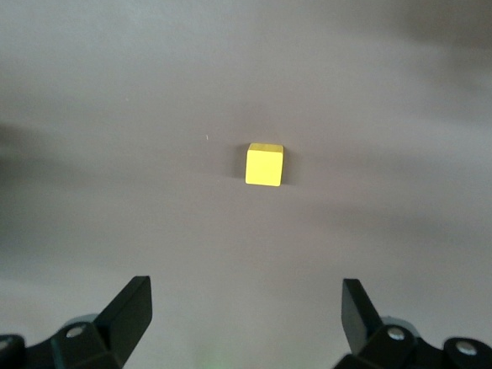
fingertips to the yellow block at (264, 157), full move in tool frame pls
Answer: 0.4 centimetres right / 4.0 centimetres up / 29.1 centimetres forward
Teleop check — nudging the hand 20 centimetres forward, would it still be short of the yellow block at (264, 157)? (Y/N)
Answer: Y
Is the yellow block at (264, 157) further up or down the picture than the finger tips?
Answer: up
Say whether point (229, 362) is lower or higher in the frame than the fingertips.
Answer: lower
